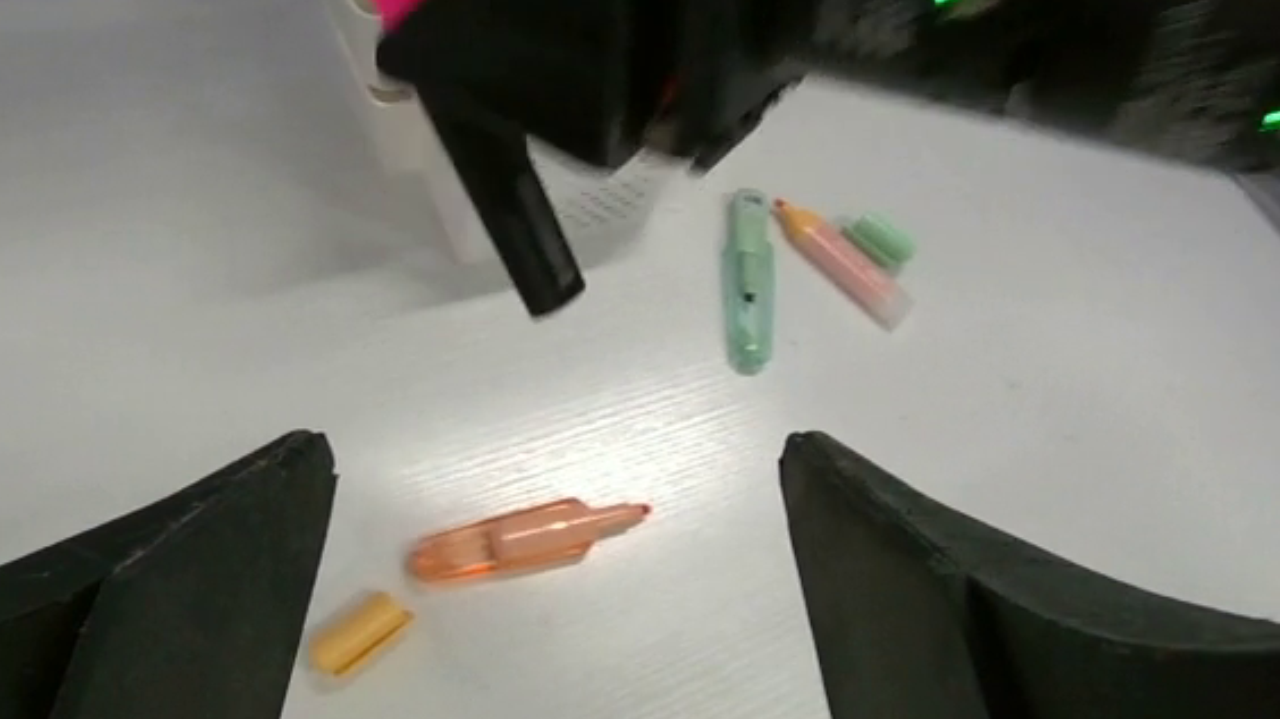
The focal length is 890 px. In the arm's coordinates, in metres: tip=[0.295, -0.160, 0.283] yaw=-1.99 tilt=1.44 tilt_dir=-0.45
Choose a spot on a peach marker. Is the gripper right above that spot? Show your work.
Peach marker: at (815, 237)
Where the gripper would land: (439, 715)
Error right in the picture ≈ 0.202 m
Error up in the picture ≈ 0.271 m
Picture right, in the arm's axes = (cos(yaw), sin(yaw)) = (cos(-1.99), sin(-1.99)) = (-0.407, -0.913)
Picture up, in the arm's axes = (-sin(yaw), cos(yaw)) = (0.913, -0.407)
Move = error right * picture right + error up * picture up = 0.202 * (-0.407, -0.913) + 0.271 * (0.913, -0.407) = (0.165, -0.295) m
Goal = tip + move = (0.295, -0.160) + (0.165, -0.295) = (0.460, -0.455) m
Distance to move = sqrt(0.165^2 + (-0.295)^2) = 0.338 m
Lined up (within 0.02 m)? 0.338 >= 0.02, so no
